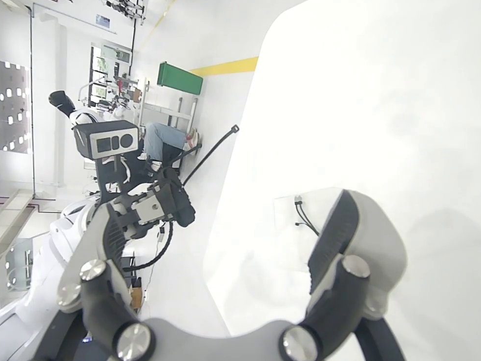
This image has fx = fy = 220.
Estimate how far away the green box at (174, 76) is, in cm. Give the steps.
Actual size: about 49.4 cm
Edge pixels: (158, 72), (202, 83)
Size in pixels = sqrt((202 - 158)^2 + (83 - 72)^2) = 45 px
Depth = focal length * actual size / size in pixels = 220 * 49.4 / 45 = 241.5 cm
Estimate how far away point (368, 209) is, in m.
0.08
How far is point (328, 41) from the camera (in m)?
0.29
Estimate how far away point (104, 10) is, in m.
5.42
